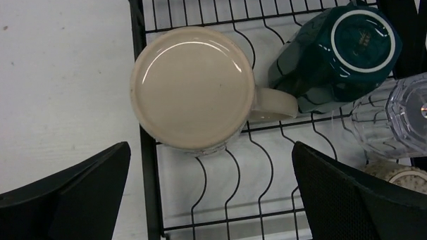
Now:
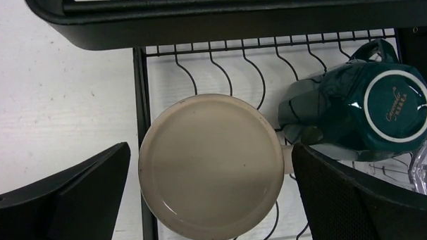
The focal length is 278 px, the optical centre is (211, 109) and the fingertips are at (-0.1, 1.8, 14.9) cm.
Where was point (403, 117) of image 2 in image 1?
[369, 49]
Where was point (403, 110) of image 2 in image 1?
[368, 44]
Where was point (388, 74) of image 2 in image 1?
[352, 14]
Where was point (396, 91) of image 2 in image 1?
[360, 28]
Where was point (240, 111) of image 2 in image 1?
[216, 42]
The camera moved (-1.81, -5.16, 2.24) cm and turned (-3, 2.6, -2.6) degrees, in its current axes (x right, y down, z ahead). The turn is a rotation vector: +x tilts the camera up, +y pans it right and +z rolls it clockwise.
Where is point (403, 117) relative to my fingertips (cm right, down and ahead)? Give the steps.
In image 1: (369, 49)
Lens distortion: small
With the camera's turn undone = (369, 49) rotated by (3, -2.6, 2.6) degrees = (357, 42)
Disparity in y = 42 - 117 = -75 px
Pixels from centre = 42 - 109 = -67 px
Depth = (focal length * move down - pixels from centre * move ahead) / disparity = (278 * (-5.16) - (-67) * 2.24) / (-75) = (-1434.48 - (-150.08)) / (-75) = -1284.4 / (-75) = 17.1 cm
Right of the camera ≈ 12.0 cm
Down from the camera ≈ 0.5 cm
Offset = (right, down, depth) - fingertips = (12.0, 0.5, 17.1) - (-0.1, 1.8, 14.9) = (12.1, -1.3, 2.2) cm
Would the fingertips close on that exact spot? no
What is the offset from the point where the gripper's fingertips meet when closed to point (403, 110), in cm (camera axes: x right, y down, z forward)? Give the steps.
In image 1: (368, 44)
Lens distortion: small
With the camera's turn undone = (368, 44) rotated by (3, -2.6, 2.6) degrees = (357, 37)
Disparity in y = 37 - 110 = -73 px
Pixels from centre = 37 - 109 = -72 px
Depth = (focal length * move down - pixels from centre * move ahead) / disparity = (278 * (-5.16) - (-72) * 2.24) / (-73) = (-1434.48 - (-161.28)) / (-73) = -1273.2 / (-73) = 17.4 cm
Right of the camera ≈ 12.2 cm
Down from the camera ≈ 0.1 cm
Offset = (right, down, depth) - fingertips = (12.2, 0.1, 17.4) - (-0.1, 1.8, 14.9) = (12.3, -1.7, 2.5) cm
Would the fingertips close on that exact spot? no
